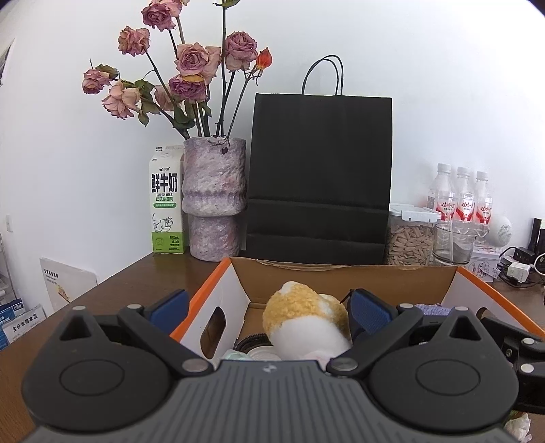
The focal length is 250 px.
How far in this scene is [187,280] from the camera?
1.342ft

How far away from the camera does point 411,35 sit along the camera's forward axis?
41.3cm

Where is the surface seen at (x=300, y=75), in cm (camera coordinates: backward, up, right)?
(-48.7, 33.8, 6.7)

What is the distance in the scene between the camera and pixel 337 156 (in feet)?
1.366

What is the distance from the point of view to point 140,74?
537 millimetres

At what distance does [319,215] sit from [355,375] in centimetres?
39.6

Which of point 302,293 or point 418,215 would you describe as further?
point 418,215

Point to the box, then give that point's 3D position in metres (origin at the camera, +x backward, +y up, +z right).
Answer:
(344, 278), at (-0.309, -0.063, 0.094)

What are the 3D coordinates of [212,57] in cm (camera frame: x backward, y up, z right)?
(-33.3, 27.4, -9.3)

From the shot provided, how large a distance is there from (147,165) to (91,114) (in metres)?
0.304

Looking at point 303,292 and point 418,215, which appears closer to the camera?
point 303,292

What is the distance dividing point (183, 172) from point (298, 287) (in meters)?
0.384

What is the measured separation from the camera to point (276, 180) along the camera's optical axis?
44.5 centimetres

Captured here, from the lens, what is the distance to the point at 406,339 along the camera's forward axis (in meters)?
0.073

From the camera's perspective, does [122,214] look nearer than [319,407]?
No

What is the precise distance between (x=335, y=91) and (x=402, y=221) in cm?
30.6

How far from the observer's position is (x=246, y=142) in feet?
1.745

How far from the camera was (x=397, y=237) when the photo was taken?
16.89 inches
